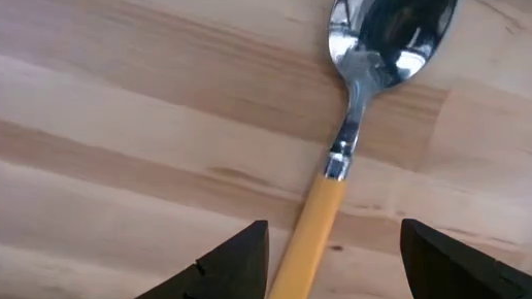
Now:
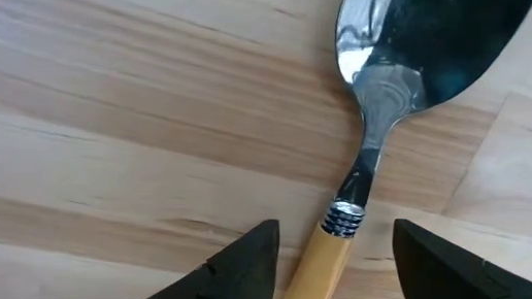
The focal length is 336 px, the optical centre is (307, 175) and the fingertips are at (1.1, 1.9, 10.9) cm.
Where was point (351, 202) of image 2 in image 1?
[341, 154]
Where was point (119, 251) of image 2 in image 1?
[181, 194]
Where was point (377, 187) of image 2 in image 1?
[362, 145]
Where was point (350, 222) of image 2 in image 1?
[341, 169]
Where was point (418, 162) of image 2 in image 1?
[391, 127]
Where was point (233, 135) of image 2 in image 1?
[258, 104]
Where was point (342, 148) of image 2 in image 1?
[334, 115]
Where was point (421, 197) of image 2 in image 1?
[396, 156]
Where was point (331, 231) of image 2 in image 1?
[328, 176]
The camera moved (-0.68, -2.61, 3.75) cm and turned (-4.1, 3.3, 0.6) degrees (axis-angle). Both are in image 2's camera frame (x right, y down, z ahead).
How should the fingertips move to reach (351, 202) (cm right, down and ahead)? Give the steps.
Match in image 1: (341, 154)
Lens distortion: small
Without the rotation = (341, 154) rotated by (4.1, -3.3, -0.6) degrees = (321, 130)
Shift in y = 130 − 202 = -72 px
Pixels from centre = 130 − 175 = -45 px
Depth = (focal length × move down − pixels from centre × move ahead) ÷ shift = (336 × (-2.61) − (-45) × 3.75) ÷ (-72) = (-876.96 − (-168.75)) ÷ (-72) = -708.21 ÷ (-72) = 9.8 cm
Right of the camera = (x − centre x) × depth ÷ focal length = (351 − 307) × 9.8 ÷ 336 = 1.3 cm
Down from the camera = (y − centre y) × depth ÷ focal length = (202 − 175) × 9.8 ÷ 336 = 0.8 cm
From the fingertips = (right, down, depth) − fingertips = (1.3, 0.8, 9.8) − (1.1, 1.9, 10.9) = (0.2, -1.1, -1.1) cm
Between the fingers? maybe
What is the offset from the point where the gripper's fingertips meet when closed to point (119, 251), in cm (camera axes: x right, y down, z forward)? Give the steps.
Match in image 1: (181, 194)
Lens distortion: small
Without the rotation = (181, 194) rotated by (4.1, -3.3, -0.6) degrees = (159, 172)
Shift in y = 172 − 251 = -79 px
Pixels from centre = 172 − 175 = -3 px
Depth = (focal length × move down − pixels from centre × move ahead) ÷ shift = (336 × (-2.61) − (-3) × 3.75) ÷ (-79) = (-876.96 − (-11.25)) ÷ (-79) = -865.71 ÷ (-79) = 11.0 cm
Right of the camera = (x − centre x) × depth ÷ focal length = (119 − 307) × 11.0 ÷ 336 = -6.2 cm
Down from the camera = (y − centre y) × depth ÷ focal length = (251 − 175) × 11.0 ÷ 336 = 2.5 cm
From the fingertips = (right, down, depth) − fingertips = (-6.2, 2.5, 11.0) − (1.1, 1.9, 10.9) = (-7.3, 0.6, 0.1) cm
Between the fingers? no
